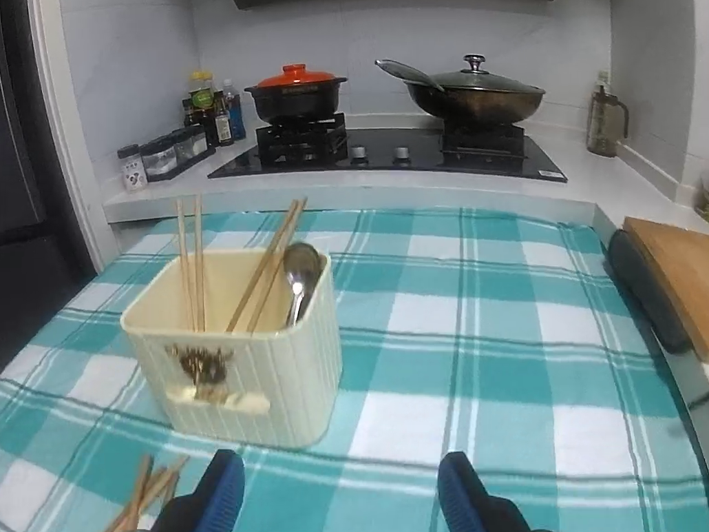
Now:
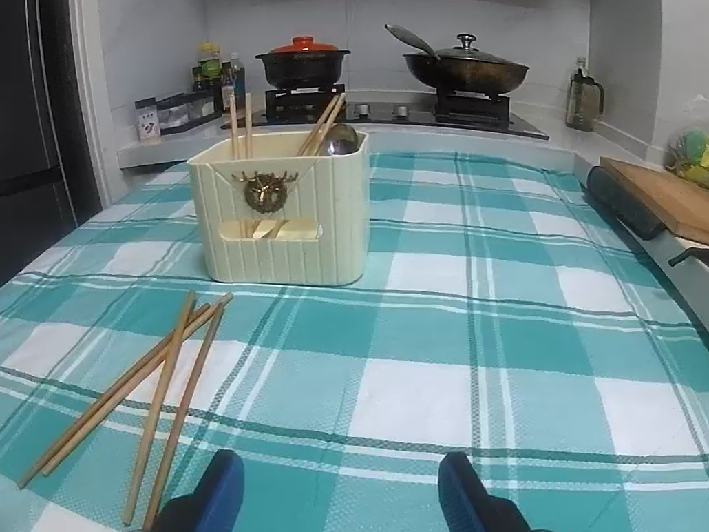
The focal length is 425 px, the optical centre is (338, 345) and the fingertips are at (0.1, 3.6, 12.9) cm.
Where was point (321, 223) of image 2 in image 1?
[268, 397]
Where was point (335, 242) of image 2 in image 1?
[286, 412]
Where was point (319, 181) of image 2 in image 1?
[257, 361]
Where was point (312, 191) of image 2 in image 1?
[252, 369]
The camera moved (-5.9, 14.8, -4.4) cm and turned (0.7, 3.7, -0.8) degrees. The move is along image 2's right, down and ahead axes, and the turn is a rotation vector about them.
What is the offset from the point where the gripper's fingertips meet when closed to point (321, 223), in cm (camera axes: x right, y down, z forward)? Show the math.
Same point in image 1: (268, 397)
Lens distortion: small
With the camera's turn undone = (268, 397) rotated by (-0.7, -3.7, 0.8) degrees = (239, 402)
Disparity in y = 402 − 223 = 179 px
Pixels from centre = 402 − 345 = 57 px
Depth = (focal length × move down − pixels from centre × move ahead) ÷ disparity = (425 × 14.8 − 57 × (-4.4)) ÷ 179 = (6290 − (-250.8)) ÷ 179 = 6540.8 ÷ 179 = 36.5 cm
Right of the camera ≈ -1.5 cm
Down from the camera ≈ -10.8 cm
Offset = (right, down, depth) − fingertips = (-1.5, -10.8, 36.5) − (0.1, 3.6, 12.9) = (-1.6, -14.4, 23.6) cm
Between the fingers? no
